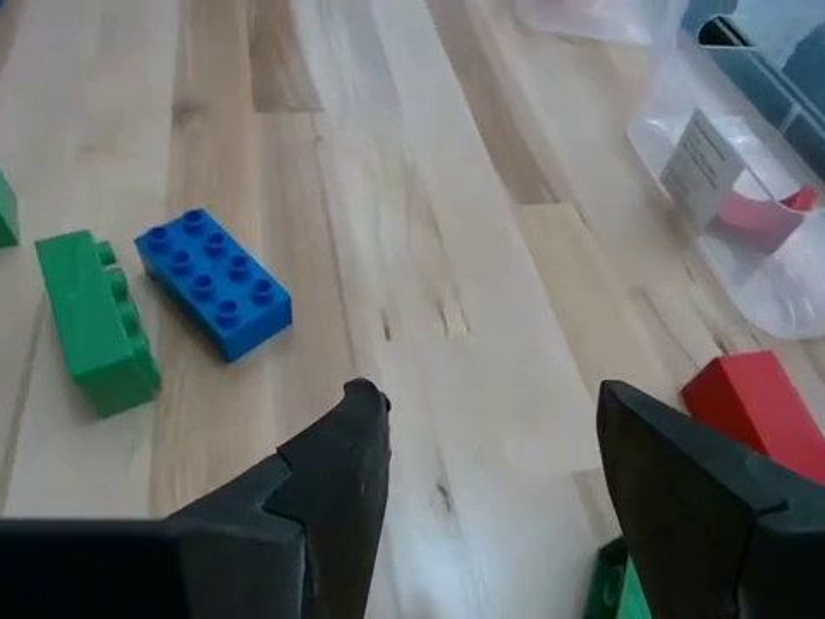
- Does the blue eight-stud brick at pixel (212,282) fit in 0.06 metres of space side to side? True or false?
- True.
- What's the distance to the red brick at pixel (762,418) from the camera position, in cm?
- 21.5 centimetres.
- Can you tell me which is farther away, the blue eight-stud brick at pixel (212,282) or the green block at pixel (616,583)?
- The blue eight-stud brick.
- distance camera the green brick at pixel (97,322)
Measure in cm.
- 19.2 centimetres.
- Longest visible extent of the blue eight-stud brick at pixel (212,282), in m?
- 0.065 metres.
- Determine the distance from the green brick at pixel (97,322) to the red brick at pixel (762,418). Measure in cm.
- 24.9 centimetres.
